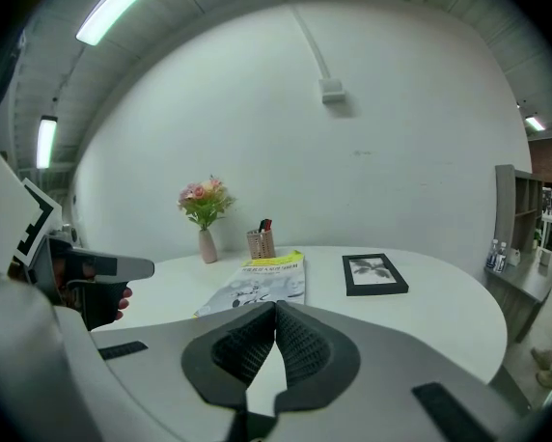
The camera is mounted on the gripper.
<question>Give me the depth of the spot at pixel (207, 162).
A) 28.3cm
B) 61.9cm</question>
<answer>B)</answer>
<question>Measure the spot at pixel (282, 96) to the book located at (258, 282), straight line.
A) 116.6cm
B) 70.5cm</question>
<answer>B)</answer>
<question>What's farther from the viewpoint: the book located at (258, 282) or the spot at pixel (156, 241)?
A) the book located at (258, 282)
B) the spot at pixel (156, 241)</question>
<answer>B)</answer>
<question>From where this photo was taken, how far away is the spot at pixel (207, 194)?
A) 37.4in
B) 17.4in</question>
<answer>B)</answer>
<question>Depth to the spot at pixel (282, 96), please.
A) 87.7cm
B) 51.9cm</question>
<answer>B)</answer>
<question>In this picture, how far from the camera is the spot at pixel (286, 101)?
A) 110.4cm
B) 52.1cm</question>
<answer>B)</answer>
